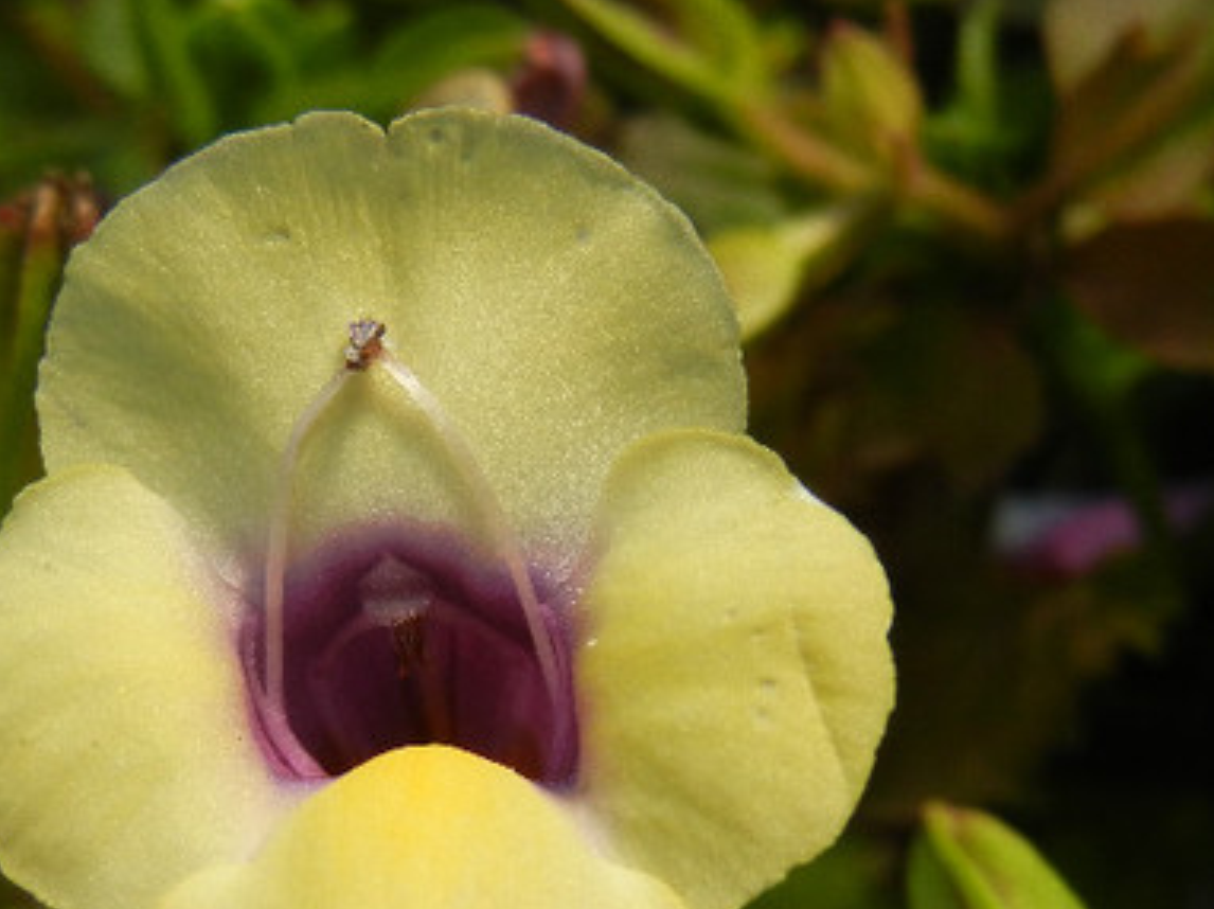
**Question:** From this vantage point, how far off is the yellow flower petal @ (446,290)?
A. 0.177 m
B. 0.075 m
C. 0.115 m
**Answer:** B

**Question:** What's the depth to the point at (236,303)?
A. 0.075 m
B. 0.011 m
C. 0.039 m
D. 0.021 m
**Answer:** A

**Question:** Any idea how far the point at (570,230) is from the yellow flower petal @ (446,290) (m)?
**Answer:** 0.004 m

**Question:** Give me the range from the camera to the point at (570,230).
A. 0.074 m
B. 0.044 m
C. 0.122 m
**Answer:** A

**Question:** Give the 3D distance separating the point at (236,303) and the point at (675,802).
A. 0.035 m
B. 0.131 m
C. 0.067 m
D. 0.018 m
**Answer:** D

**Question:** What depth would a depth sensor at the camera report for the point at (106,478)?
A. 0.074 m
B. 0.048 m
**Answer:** A

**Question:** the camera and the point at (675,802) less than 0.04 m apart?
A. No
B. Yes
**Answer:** A

